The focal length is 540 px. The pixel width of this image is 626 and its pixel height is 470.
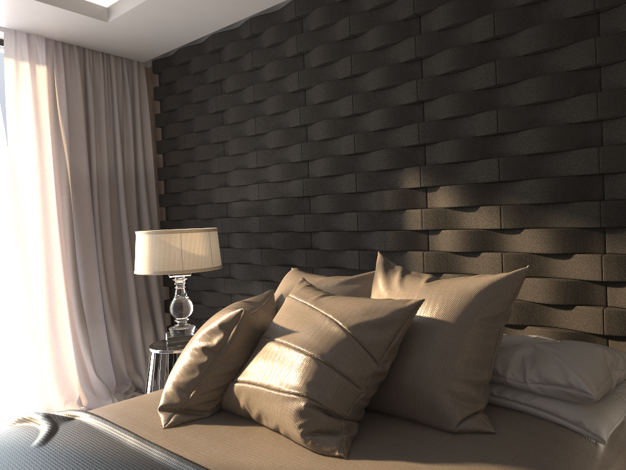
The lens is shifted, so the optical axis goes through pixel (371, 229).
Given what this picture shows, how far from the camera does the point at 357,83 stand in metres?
2.77

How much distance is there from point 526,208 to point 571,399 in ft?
2.67

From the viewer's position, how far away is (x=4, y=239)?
327 cm

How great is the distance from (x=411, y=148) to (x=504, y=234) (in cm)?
62

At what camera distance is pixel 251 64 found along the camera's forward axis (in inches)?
128

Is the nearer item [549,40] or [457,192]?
[549,40]

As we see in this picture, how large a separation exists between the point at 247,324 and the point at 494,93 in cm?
138

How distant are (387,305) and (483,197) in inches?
34.1

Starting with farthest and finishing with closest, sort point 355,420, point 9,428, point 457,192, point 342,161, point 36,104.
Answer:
point 36,104
point 342,161
point 457,192
point 9,428
point 355,420

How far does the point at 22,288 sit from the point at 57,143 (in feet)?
3.11

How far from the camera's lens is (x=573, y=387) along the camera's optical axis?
1.62m

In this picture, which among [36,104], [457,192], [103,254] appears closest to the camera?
[457,192]

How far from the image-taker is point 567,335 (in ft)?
6.85

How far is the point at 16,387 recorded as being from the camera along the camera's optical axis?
333cm

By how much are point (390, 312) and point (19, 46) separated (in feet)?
10.3

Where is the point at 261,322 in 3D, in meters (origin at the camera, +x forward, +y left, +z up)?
(1.90, 0.39, -0.33)

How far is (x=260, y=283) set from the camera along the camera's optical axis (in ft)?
10.8

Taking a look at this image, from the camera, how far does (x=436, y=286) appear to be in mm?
1801

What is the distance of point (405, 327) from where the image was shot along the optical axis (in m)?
1.66

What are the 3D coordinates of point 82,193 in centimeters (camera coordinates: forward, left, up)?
(363, 195, 24)

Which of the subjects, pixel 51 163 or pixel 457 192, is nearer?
pixel 457 192

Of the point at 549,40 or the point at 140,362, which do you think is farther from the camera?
the point at 140,362

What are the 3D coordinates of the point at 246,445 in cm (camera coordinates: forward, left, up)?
(157, 37, -63)
